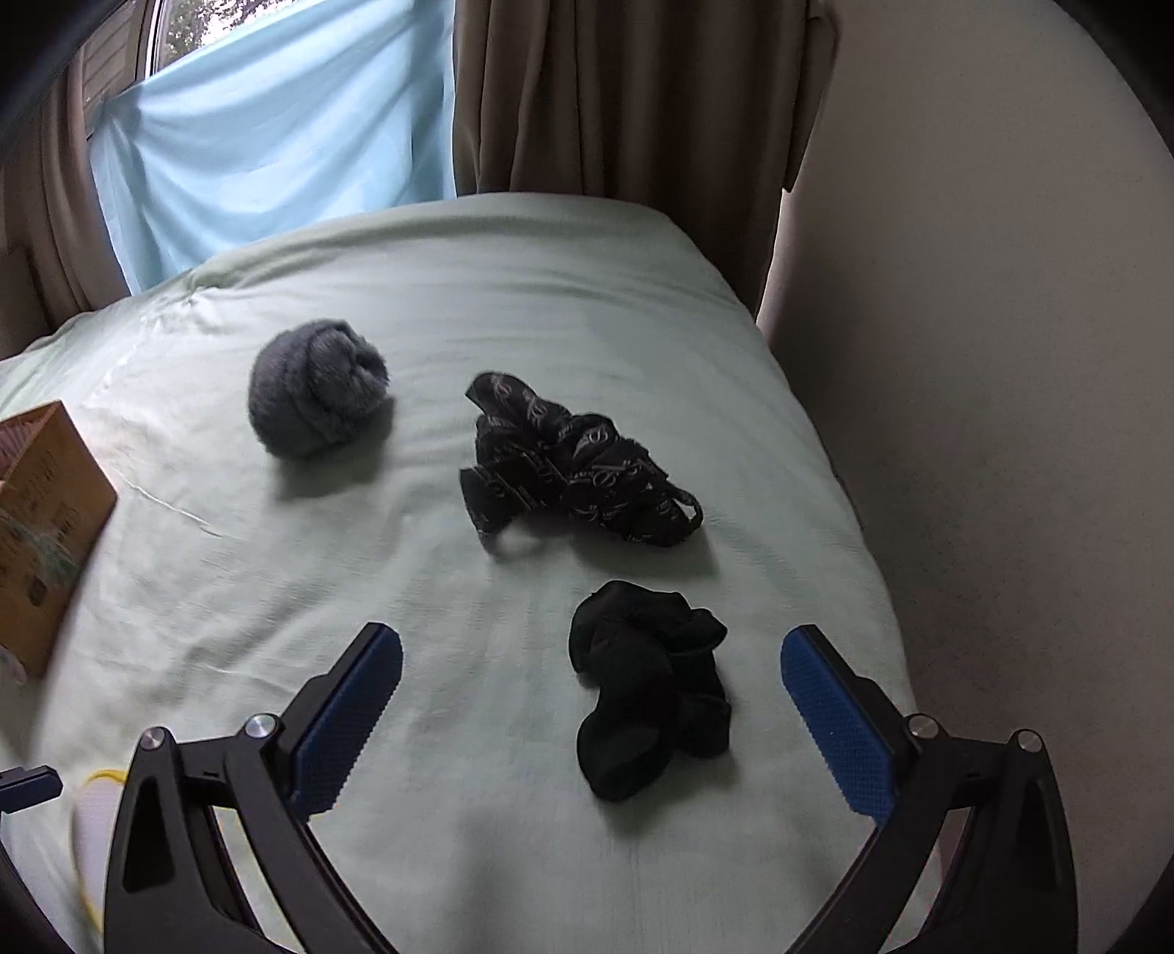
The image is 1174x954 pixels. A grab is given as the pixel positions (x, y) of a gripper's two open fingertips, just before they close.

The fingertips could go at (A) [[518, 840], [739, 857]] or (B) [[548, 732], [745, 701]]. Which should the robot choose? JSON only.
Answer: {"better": "B", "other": "misses"}

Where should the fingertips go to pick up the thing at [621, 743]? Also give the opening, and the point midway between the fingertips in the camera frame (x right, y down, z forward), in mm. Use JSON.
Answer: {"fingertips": [[552, 688], [745, 668]], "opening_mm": 71, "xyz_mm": [23, 62, 148]}

